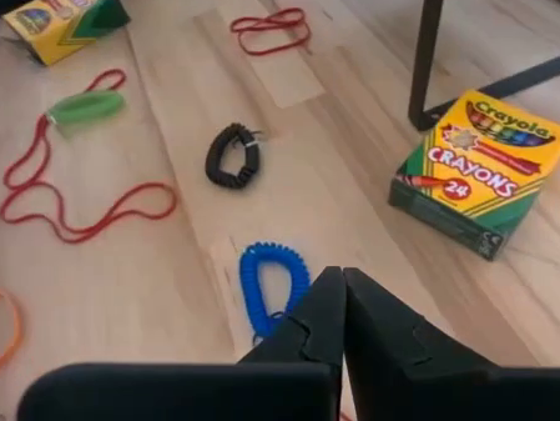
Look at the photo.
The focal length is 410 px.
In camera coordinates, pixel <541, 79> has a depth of 29.7 cm.
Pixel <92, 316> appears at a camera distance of 24.8 cm.
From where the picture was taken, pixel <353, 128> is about 30.1 cm away.
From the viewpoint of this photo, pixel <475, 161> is 23.3 cm away.
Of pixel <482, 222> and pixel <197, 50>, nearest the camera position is pixel <482, 222>.
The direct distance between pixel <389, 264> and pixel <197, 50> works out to 27.6 cm.
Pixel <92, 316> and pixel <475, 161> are 24.7 cm apart.
